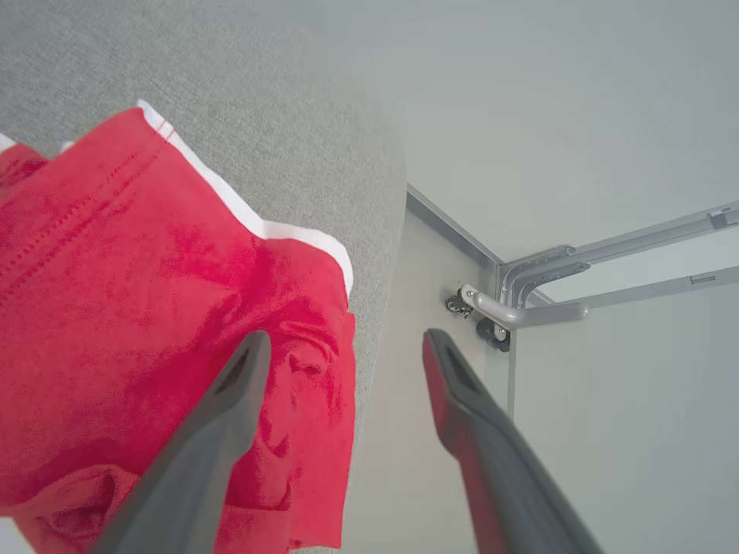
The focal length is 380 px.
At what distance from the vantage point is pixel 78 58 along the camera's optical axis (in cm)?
19.8

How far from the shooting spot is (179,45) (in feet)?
0.821

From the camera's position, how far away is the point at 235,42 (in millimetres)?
289

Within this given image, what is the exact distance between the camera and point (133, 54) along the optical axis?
0.735ft

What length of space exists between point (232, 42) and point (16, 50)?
0.473 feet

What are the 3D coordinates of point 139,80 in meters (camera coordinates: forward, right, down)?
(0.220, -0.135, -0.116)

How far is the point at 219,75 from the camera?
0.872ft

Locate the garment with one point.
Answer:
[79,292]

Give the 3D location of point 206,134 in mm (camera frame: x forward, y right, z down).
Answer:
(240, -103, -90)

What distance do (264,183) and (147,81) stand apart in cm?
8.8

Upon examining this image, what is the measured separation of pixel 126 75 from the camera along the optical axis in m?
0.216

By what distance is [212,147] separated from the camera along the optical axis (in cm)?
24.0

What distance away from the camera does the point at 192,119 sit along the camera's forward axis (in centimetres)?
23.7
